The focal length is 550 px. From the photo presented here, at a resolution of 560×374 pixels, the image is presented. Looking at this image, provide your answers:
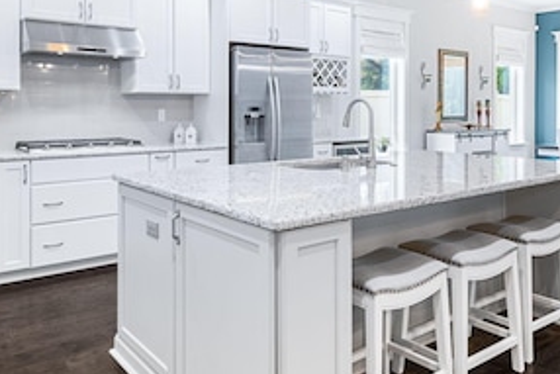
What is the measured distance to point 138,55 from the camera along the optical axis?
4.20m

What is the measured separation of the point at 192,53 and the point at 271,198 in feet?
9.97

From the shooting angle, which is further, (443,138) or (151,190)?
(443,138)

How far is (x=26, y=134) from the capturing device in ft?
13.4

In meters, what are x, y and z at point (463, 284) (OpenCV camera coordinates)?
(0.74, 0.38, 2.42)

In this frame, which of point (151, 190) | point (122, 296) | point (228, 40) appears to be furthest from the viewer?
point (228, 40)

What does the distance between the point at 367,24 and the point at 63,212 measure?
4.17 meters

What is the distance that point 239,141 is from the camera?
15.9ft

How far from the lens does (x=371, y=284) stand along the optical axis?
6.79 ft

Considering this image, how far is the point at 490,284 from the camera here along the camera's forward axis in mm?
3294

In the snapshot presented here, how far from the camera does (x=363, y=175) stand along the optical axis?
2635mm

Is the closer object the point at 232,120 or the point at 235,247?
the point at 235,247

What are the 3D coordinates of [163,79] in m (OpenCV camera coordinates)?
(-1.00, -0.92, 4.51)

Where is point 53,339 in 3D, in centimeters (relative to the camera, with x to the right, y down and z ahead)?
(-121, 80, 295)

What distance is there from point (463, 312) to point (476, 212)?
37.4 inches

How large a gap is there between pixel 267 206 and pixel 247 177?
2.19 feet

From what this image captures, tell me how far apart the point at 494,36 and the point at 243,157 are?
541 centimetres

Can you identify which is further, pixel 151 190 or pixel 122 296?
pixel 122 296

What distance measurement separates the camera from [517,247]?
2.76 meters

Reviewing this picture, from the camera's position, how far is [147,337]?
2.51 meters

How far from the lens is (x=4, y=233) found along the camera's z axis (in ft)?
11.9

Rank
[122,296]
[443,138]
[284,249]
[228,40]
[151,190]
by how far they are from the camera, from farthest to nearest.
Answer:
1. [443,138]
2. [228,40]
3. [122,296]
4. [151,190]
5. [284,249]

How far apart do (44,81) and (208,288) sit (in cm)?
290
